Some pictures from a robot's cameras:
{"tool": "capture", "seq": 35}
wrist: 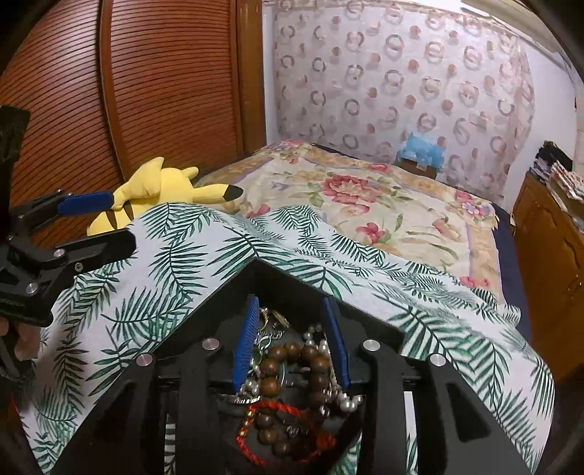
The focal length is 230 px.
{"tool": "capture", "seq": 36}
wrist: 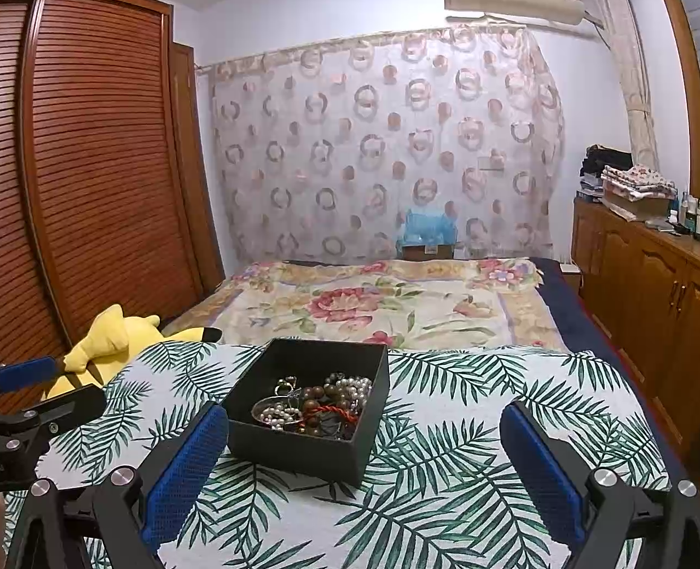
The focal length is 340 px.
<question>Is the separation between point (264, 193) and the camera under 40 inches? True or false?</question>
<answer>False.</answer>
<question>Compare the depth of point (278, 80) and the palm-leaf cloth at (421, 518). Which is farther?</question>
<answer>Point (278, 80).</answer>
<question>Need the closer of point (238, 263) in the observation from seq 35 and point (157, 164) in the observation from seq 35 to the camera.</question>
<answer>Point (238, 263) in the observation from seq 35.</answer>
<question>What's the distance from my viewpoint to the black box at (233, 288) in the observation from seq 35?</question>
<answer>6.5 inches.</answer>
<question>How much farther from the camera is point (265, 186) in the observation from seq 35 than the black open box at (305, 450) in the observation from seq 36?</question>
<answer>28.0 inches.</answer>
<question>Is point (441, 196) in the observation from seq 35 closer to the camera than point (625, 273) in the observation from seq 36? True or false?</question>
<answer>True.</answer>
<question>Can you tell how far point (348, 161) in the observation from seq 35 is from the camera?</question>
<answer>46.6 inches.</answer>
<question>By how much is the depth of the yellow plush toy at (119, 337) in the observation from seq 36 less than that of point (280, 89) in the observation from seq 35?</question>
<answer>44.0 inches.</answer>
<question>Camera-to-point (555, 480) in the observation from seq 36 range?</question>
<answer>2.5 inches.</answer>
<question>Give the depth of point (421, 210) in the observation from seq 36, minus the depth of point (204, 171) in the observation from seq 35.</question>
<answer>41.1 inches.</answer>
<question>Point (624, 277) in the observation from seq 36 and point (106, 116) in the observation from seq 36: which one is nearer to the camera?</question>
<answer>Point (106, 116) in the observation from seq 36.</answer>
